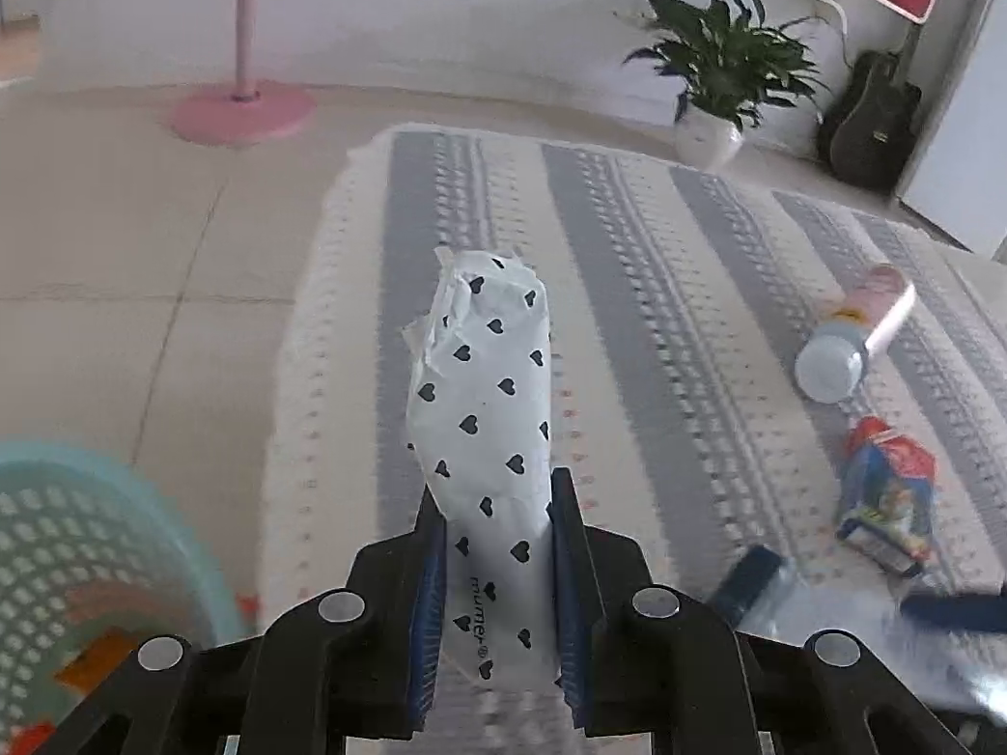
deeper of the colourful carton and the striped rug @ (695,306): The striped rug.
the white heart-print packet @ (486,421) to the pink bottle @ (857,336) straight line: 306 mm.
gripper opening for the white heart-print packet: 24 mm.
farther target (the white heart-print packet, the pink bottle): The pink bottle.
